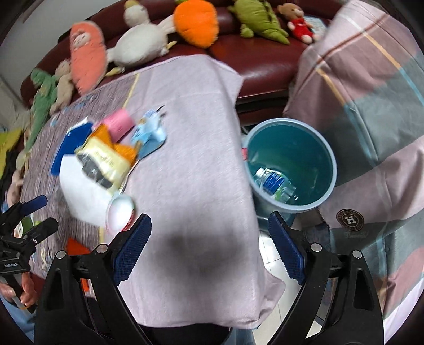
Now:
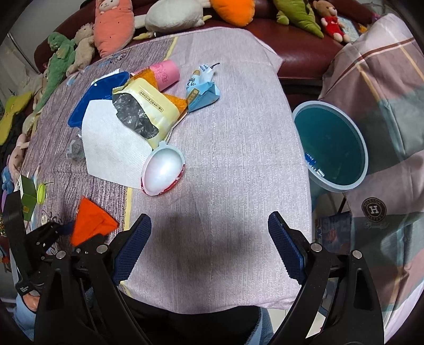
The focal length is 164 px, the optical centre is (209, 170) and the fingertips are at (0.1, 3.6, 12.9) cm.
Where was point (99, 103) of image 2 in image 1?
[69, 158]
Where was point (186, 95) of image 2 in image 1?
[134, 145]
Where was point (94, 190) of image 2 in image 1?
[77, 228]
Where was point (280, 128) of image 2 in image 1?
[219, 164]
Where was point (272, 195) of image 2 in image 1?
[208, 231]
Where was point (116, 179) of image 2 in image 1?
[90, 221]
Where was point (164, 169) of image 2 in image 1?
[119, 214]
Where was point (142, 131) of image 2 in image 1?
[102, 183]
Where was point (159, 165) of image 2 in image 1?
[116, 211]
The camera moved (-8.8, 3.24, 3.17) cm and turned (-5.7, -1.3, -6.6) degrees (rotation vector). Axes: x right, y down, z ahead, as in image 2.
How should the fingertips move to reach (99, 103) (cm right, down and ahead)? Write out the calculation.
Match in image 1: (69, 158)
Lens distortion: too large to triangulate
Depth ≈ 20.5 cm
Right of the camera ≈ -17.9 cm
Down from the camera ≈ -11.0 cm
Offset = (right, down, depth) − fingertips = (-17.9, -11.0, 20.5) − (0.1, 3.6, 12.9) = (-18.0, -14.6, 7.6) cm
Would the fingertips close on that exact spot? no
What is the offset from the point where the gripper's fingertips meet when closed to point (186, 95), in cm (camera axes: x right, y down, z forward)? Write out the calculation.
Match in image 1: (134, 145)
Lens distortion: too large to triangulate
Depth ≈ 23.7 cm
Right of the camera ≈ -3.6 cm
Down from the camera ≈ -11.9 cm
Offset = (right, down, depth) − fingertips = (-3.6, -11.9, 23.7) − (0.1, 3.6, 12.9) = (-3.7, -15.5, 10.8) cm
Would the fingertips close on that exact spot? no
